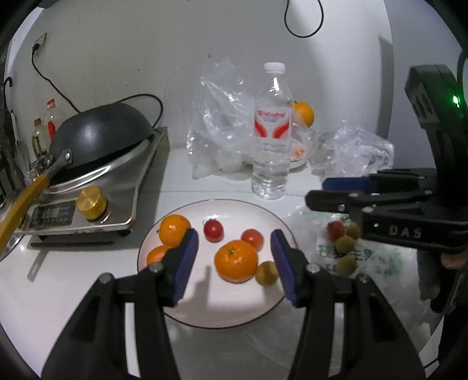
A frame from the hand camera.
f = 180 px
Does the cherry tomato seen at <213, 230> fit in 5 cm of space side to side? Answer yes or no.
Answer:
Yes.
What distance is the red tomato seen at <251, 235> from the camera at? Answer in cm. Just the number.
Answer:
19.7
Which one is closer to the lens, the cherry tomato seen at <213, 230> or the white plate seen at <213, 302>, in this image?
Answer:
white plate
Give the depth of the big orange seen at <236, 260> relative to the camera. Answer in cm. Just the number.
Answer:
15.4
